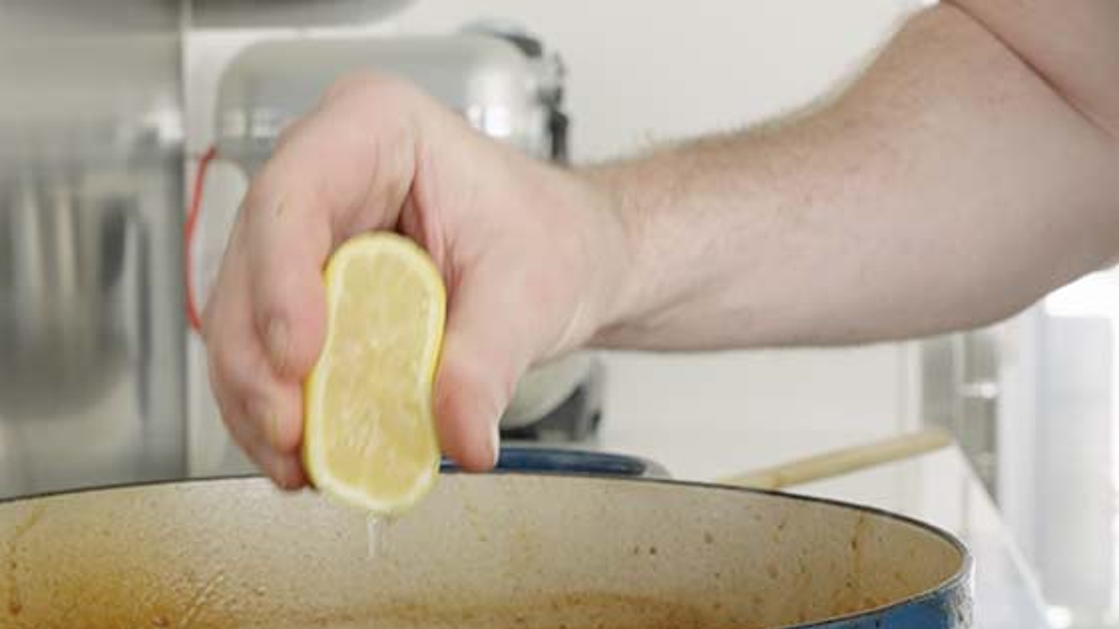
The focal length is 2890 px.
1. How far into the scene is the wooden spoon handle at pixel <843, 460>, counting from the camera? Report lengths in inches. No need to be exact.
I'd say 47in.
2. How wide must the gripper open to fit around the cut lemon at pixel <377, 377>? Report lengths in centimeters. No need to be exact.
Close to 3cm.
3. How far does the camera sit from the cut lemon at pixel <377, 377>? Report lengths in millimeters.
It's about 749mm away.
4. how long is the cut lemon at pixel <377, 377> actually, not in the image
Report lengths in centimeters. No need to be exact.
I'd put the cut lemon at pixel <377, 377> at 7cm.
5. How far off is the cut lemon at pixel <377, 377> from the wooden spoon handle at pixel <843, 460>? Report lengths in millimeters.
Approximately 492mm.
